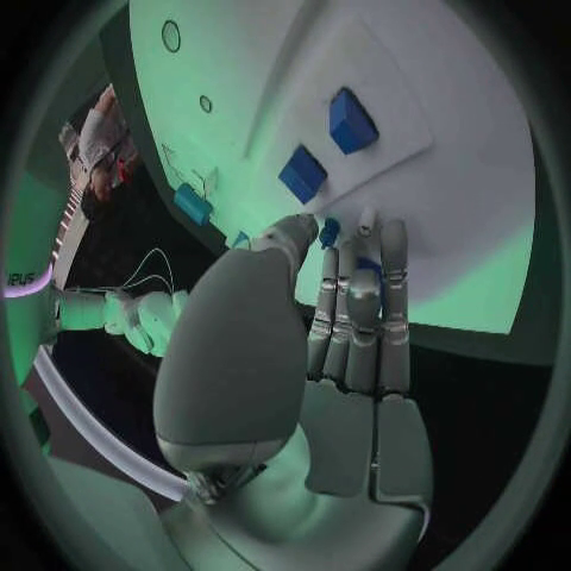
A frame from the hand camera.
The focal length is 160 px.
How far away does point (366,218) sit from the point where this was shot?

I'd say 9.0 cm.

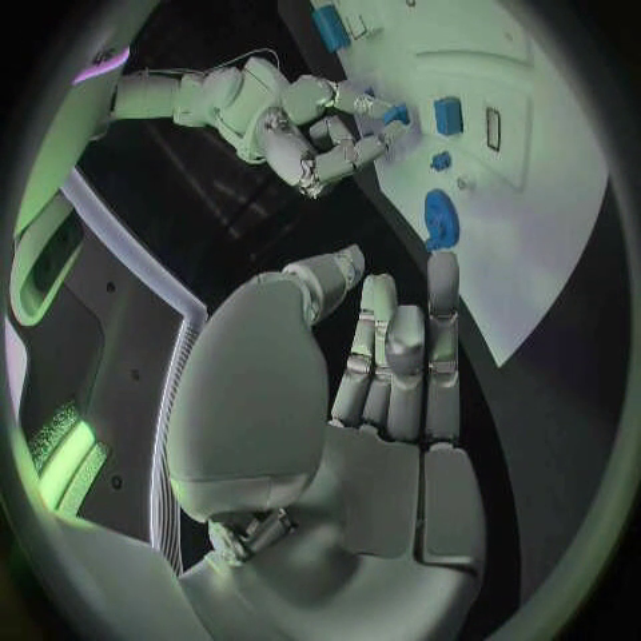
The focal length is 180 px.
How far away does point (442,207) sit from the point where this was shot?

I'd say 15.2 cm.

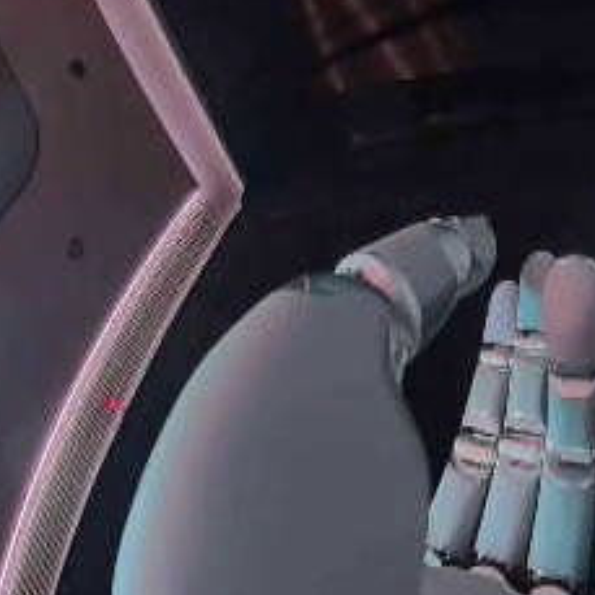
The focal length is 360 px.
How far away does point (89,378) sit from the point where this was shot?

I'd say 118.2 cm.

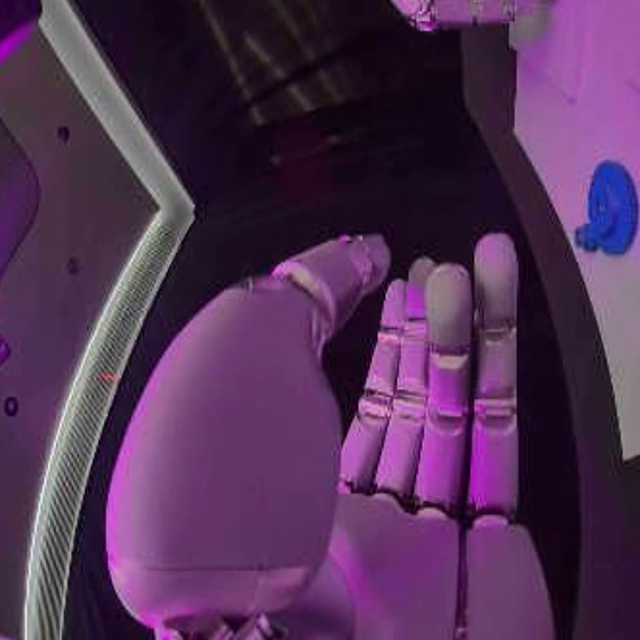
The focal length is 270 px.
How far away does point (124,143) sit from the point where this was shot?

I'd say 99.5 cm.

